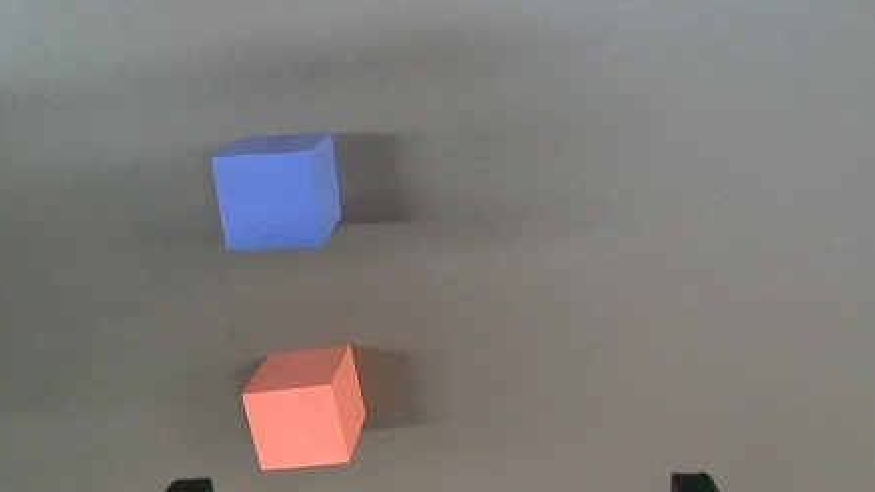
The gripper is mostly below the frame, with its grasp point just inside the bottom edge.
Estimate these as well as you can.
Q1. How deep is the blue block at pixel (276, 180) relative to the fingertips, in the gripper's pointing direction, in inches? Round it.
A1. approx. 12 in

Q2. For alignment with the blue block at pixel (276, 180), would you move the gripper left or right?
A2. left

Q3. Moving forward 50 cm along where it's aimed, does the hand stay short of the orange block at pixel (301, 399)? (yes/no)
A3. no

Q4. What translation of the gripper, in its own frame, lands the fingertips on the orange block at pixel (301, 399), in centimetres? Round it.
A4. 12 cm to the left / 11 cm down / 34 cm forward

